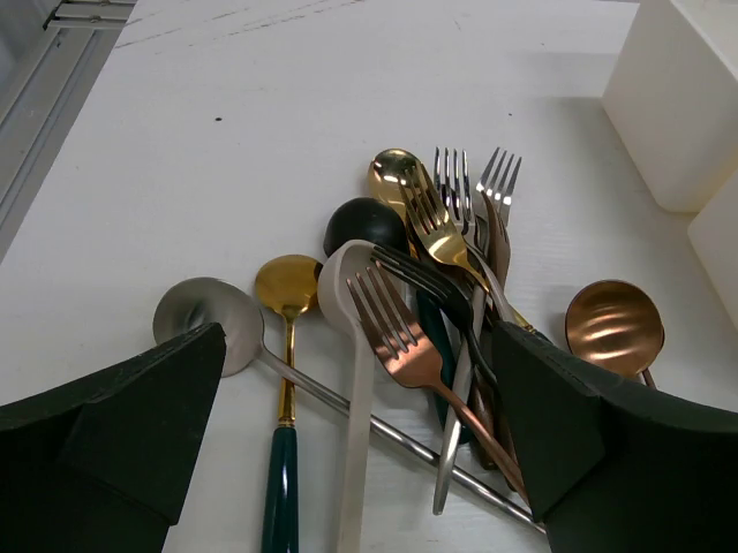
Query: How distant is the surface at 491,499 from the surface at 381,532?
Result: 50 millimeters
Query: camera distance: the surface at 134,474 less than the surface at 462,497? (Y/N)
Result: Y
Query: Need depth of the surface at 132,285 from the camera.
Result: Roughly 242 millimeters.
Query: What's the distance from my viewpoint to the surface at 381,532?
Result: Approximately 187 millimeters.
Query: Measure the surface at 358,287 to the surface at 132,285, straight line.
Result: They're about 125 millimeters apart.
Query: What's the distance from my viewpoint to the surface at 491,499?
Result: The camera is 194 millimeters from the surface at 491,499.
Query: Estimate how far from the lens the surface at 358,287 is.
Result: I'd say 222 millimeters.
